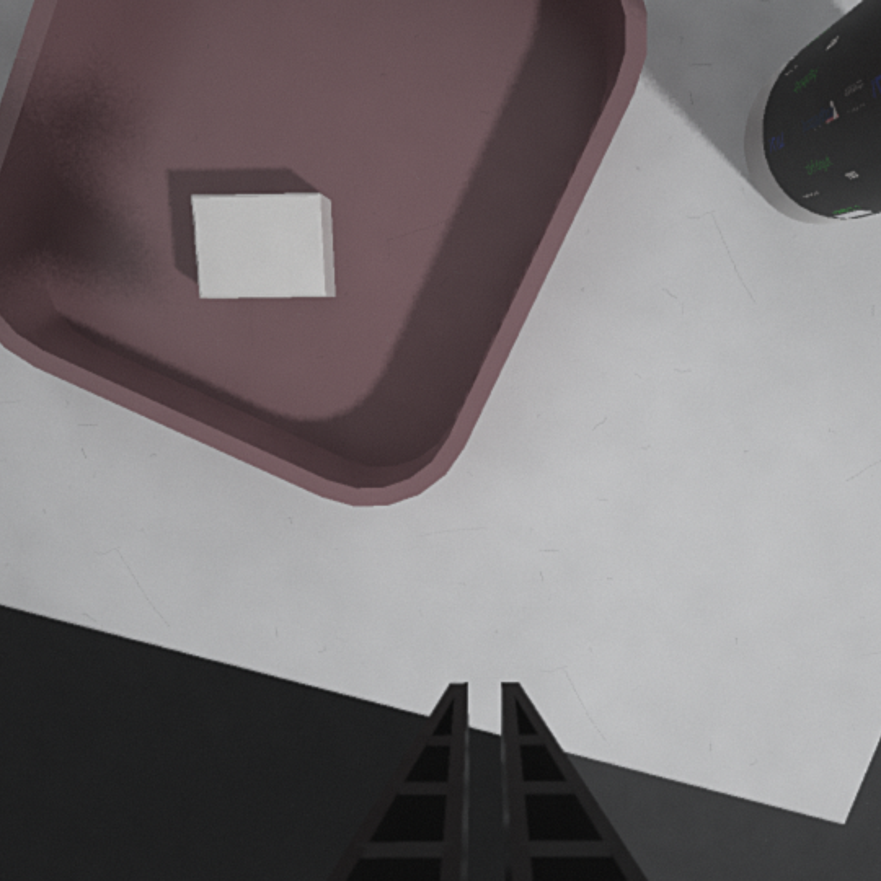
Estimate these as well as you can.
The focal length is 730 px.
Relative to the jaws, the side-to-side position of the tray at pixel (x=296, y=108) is 56 millimeters left.
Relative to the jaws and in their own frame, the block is 63 millimeters left, 67 millimeters up and 122 millimeters forward.
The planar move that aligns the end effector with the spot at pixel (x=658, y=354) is 56 millimeters right and 33 millimeters up.
